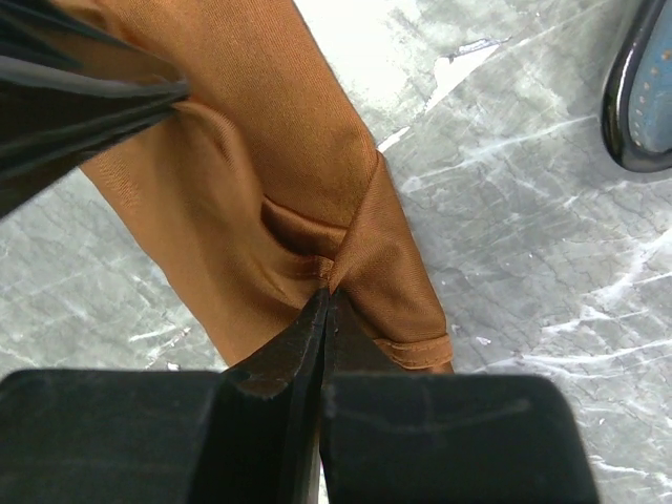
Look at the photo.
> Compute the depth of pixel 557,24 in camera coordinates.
Approx. 12.5 centimeters
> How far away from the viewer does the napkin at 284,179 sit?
Approx. 14.6 centimeters
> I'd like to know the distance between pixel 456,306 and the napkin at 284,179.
Approx. 7.8 centimeters
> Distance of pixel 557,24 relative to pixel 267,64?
Approx. 9.2 centimeters
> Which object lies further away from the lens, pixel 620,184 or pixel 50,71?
Pixel 620,184
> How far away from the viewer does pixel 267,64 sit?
Approx. 13.7 centimeters
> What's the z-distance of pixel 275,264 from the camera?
Approx. 15.0 centimeters
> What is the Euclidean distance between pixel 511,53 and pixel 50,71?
Approx. 12.3 centimeters
